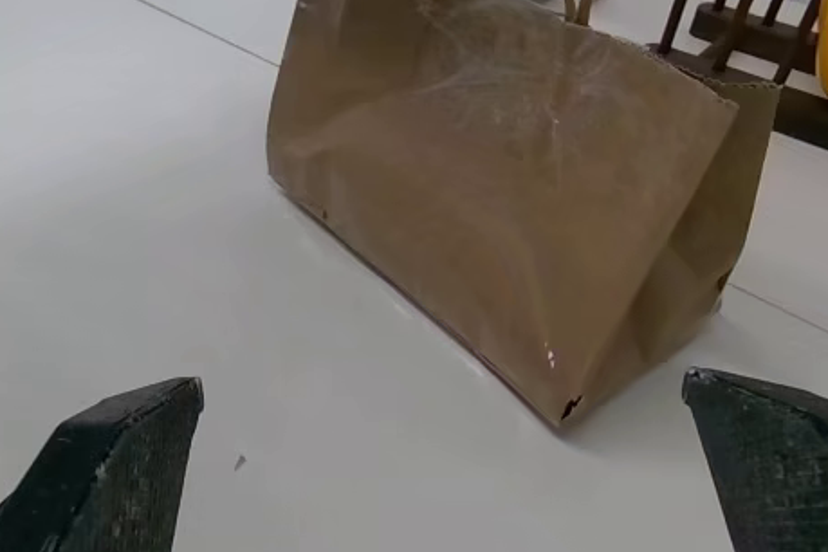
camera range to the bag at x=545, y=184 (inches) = 9.8
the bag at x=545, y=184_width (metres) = 0.123
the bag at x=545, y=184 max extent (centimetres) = 21.5
